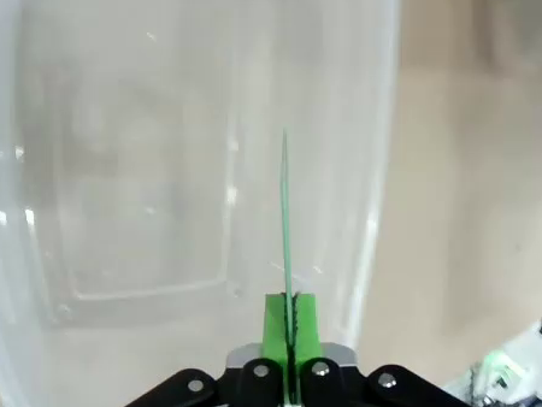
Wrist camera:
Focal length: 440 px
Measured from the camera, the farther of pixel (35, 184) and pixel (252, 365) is pixel (35, 184).
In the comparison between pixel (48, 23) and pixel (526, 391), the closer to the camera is pixel (48, 23).
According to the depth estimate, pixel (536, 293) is 600 mm from the camera.
